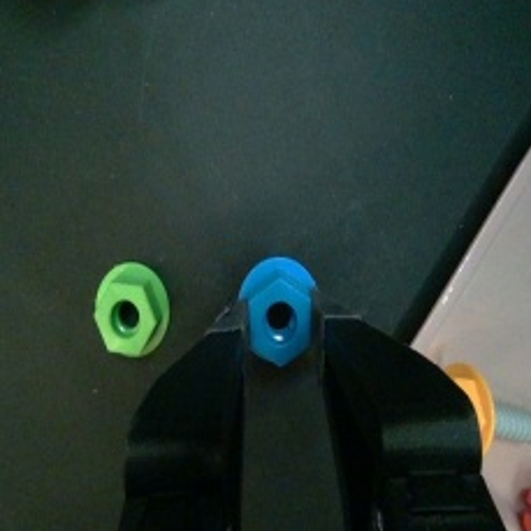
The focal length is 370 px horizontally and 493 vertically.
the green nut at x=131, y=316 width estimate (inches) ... 1.2
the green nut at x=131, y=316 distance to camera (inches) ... 6.7
